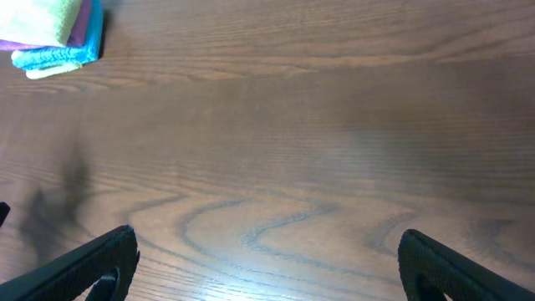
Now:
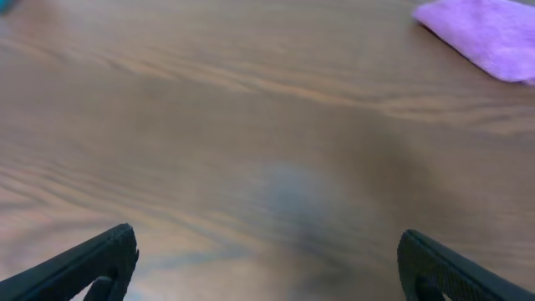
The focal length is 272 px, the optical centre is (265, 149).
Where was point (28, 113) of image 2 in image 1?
[149, 133]
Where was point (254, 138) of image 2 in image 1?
[321, 114]
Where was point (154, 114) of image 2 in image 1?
[236, 113]
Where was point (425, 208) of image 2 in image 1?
[487, 145]
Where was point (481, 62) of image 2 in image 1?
out of view
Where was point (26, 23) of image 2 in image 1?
[118, 60]
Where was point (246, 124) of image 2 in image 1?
[311, 103]
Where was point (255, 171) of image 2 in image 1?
[328, 143]
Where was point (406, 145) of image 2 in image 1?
[465, 88]
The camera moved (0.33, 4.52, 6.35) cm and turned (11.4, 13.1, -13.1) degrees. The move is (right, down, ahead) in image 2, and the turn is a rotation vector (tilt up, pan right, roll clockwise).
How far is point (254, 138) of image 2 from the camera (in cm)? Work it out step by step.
In image 1: (321, 114)
Lens distortion: small
With the camera's turn undone = (321, 114) rotated by (-11.4, -13.1, 13.1) degrees = (258, 175)
Disparity in y = 175 − 138 = 37 px
Pixels from centre = 175 − 149 = 26 px
Depth = (focal length × move down − pixels from centre × move ahead) ÷ disparity = (272 × 4.52 − 26 × 6.35) ÷ 37 = (1229.44 − 165.1) ÷ 37 = 1064.34 ÷ 37 = 28.8 cm
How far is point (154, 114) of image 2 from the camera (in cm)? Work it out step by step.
In image 1: (236, 113)
Lens distortion: small
With the camera's turn undone = (236, 113) rotated by (-11.4, -13.1, 13.1) degrees = (174, 153)
Disparity in y = 153 − 114 = 39 px
Pixels from centre = 153 − 149 = 4 px
Depth = (focal length × move down − pixels from centre × move ahead) ÷ disparity = (272 × 4.52 − 4 × 6.35) ÷ 39 = (1229.44 − 25.4) ÷ 39 = 1204.04 ÷ 39 = 30.9 cm
